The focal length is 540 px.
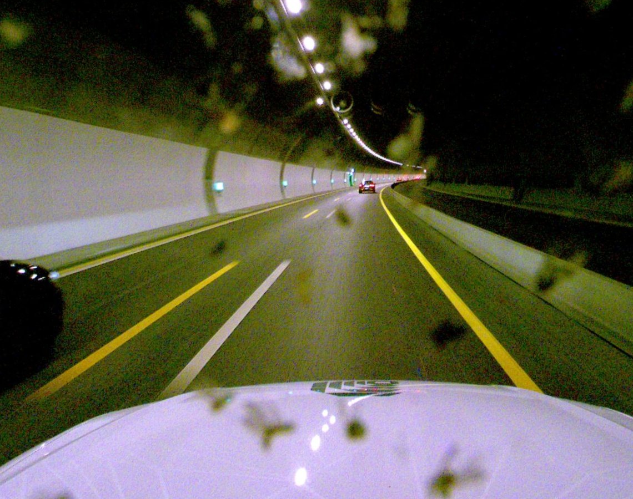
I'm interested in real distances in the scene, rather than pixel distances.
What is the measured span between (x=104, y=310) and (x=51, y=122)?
7.21 metres

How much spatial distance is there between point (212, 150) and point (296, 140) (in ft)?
64.2

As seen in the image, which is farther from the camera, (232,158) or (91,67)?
(232,158)

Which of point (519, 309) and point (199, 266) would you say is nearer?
point (519, 309)

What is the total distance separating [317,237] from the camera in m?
14.4

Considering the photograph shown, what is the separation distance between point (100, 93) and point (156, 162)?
5319 mm

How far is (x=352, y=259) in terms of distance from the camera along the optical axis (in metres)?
10.4

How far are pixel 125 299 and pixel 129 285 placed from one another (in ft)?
3.33

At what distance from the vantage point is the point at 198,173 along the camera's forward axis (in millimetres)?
23468

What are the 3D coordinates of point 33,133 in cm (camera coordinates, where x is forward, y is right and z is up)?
(1160, -602, 246)

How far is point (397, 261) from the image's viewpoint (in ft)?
32.1

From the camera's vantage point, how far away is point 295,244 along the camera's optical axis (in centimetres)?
1272

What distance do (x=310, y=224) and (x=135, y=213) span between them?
5568 millimetres

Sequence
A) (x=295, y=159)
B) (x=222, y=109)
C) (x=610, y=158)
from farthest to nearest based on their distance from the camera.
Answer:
1. (x=295, y=159)
2. (x=222, y=109)
3. (x=610, y=158)

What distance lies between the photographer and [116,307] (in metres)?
6.95

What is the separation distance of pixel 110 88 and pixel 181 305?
9090 mm

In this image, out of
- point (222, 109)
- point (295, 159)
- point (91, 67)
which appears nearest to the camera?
point (91, 67)

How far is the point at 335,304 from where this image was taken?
21.8 feet

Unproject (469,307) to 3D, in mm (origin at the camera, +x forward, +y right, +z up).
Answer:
(6350, 1799, -661)

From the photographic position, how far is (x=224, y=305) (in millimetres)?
6763

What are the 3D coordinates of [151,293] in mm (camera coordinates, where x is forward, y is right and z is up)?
(7747, -2263, -568)

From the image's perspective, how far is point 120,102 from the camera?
1462 centimetres

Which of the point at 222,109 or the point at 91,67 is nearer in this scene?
the point at 91,67
